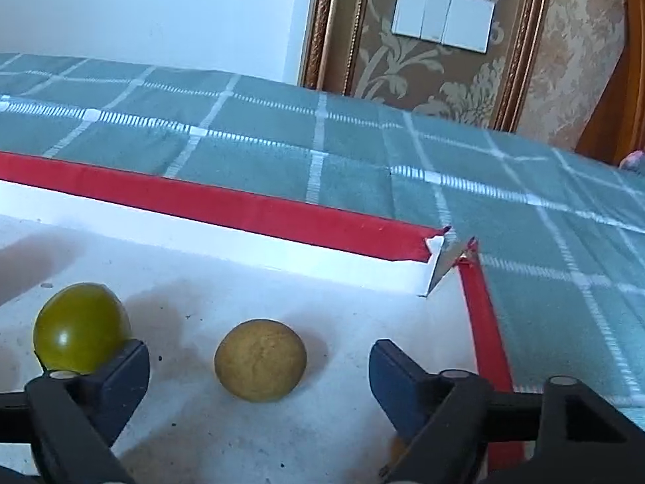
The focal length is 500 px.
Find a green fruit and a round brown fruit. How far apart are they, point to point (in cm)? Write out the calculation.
Green fruit: pixel (82, 326), depth ≈ 14.4 cm
Round brown fruit: pixel (259, 362), depth ≈ 15.6 cm
Gap across the image ≈ 5.6 cm
Depth gap = 15.6 − 14.4 = 1.2 cm
Total distance = √(gap across the image² + depth gap²) = √(5.6² + 1.2²) = 5.7 cm
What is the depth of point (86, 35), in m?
0.713
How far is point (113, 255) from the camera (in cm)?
22.1
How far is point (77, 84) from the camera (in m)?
0.440
